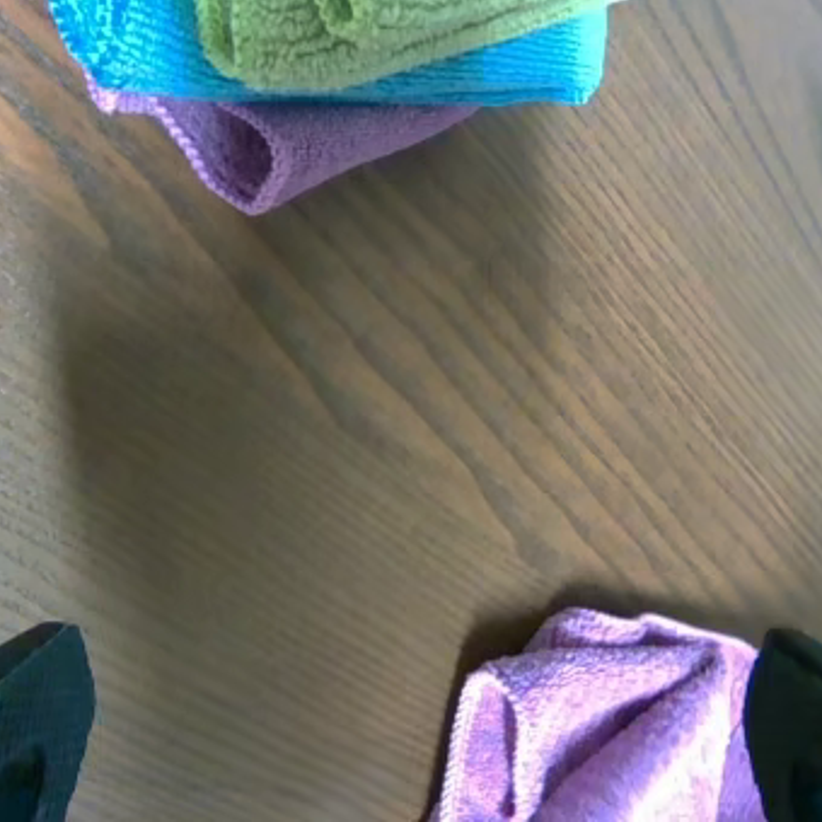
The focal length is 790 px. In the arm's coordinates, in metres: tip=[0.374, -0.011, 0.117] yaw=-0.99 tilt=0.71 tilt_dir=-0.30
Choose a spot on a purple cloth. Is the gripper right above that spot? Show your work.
Purple cloth: pixel (595, 736)
Where the gripper would land: (131, 505)
Offset right in the image ≈ 0.157 m
Offset up in the image ≈ -0.095 m
Image right, in the arm's axes = (cos(yaw), sin(yaw)) = (cos(-0.99), sin(-0.99)) = (0.549, -0.836)
Image up, in the arm's axes = (-sin(yaw), cos(yaw)) = (0.836, 0.549)
Move = offset right · image right + offset up · image up = 0.157 · (0.549, -0.836) + (-0.095) · (0.836, 0.549) = (0.007, -0.183) m
Target = tip + move = (0.374, -0.011) + (0.007, -0.183) = (0.381, -0.194) m
Length of the move = √(0.007² + (-0.183)²) = 0.183 m
Lined up (within 0.02 m)? 0.183 ≥ 0.02, so no
